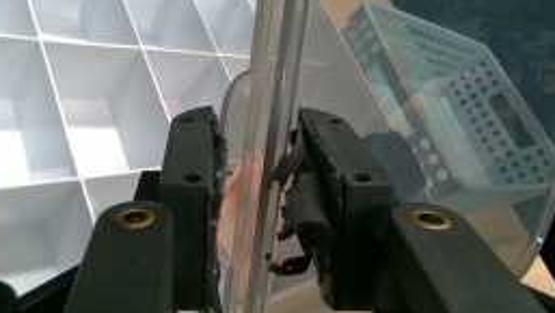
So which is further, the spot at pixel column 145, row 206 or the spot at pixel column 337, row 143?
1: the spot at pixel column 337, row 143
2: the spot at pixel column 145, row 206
1: the spot at pixel column 337, row 143
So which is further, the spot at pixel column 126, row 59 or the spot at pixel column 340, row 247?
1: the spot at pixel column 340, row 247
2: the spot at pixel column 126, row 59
2: the spot at pixel column 126, row 59
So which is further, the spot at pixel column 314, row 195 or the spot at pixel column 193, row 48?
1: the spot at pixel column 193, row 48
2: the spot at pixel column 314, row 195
1: the spot at pixel column 193, row 48
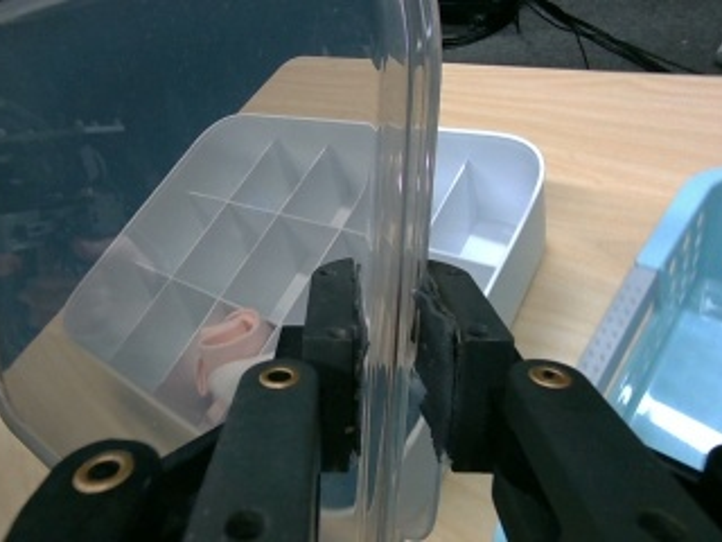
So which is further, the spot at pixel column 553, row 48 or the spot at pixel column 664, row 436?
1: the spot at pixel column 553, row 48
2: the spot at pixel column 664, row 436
1: the spot at pixel column 553, row 48
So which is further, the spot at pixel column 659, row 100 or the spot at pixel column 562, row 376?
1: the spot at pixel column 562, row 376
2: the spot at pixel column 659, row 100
2: the spot at pixel column 659, row 100
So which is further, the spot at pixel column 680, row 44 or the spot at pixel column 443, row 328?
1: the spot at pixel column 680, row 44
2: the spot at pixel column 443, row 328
1: the spot at pixel column 680, row 44
